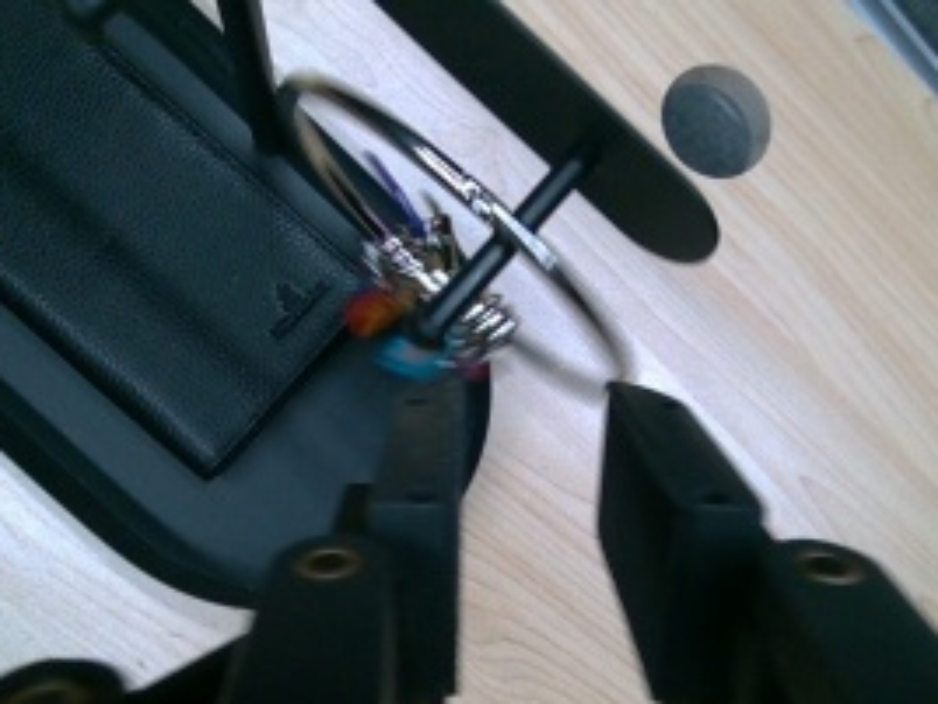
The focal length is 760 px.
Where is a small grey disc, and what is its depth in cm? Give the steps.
Pixel: (719, 117)
Edges: (715, 64), (715, 176)
Span in the image = 176 − 64 = 112 px
Real span ≈ 4.9 cm
Distance from the camera = focal length × real span / span in the image = 760 × 4.9 / 112 = 33.3 cm
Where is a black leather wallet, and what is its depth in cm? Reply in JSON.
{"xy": [78, 194], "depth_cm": 28.3}
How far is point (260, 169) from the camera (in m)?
0.29
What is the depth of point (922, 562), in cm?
33.1
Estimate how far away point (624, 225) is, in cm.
13.4
